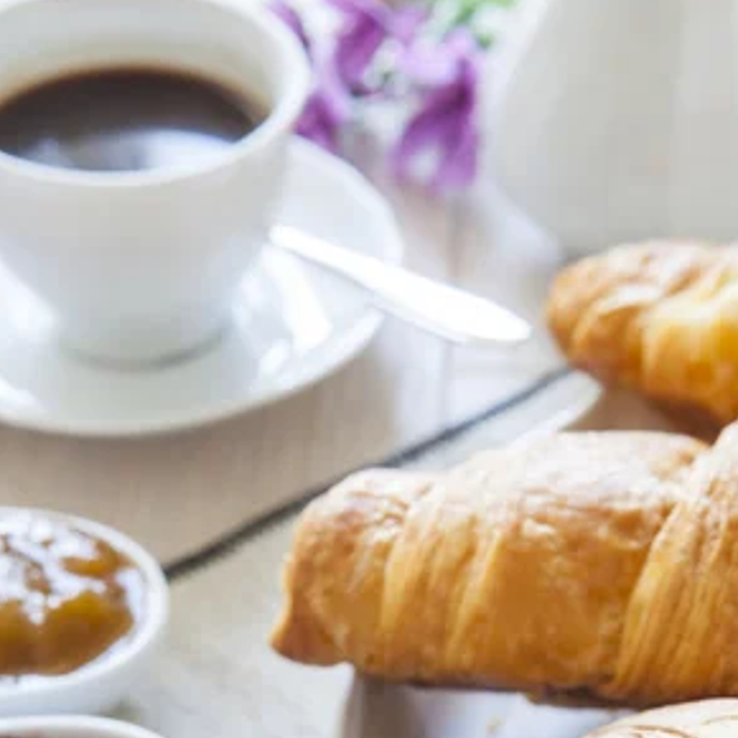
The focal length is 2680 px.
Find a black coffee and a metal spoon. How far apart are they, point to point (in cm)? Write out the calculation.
Black coffee: pixel (120, 120), depth ≈ 67.6 cm
Metal spoon: pixel (410, 293), depth ≈ 65.9 cm
Offset in the image plane ≈ 8.7 cm
Depth offset = 67.6 − 65.9 = 1.7 cm
Distance = √(offset in the image plane² + depth offset²) = √(8.7² + 1.7²) = 8.9 cm
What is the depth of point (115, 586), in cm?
60.8
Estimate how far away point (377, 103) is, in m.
0.773
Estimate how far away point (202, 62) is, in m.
0.684
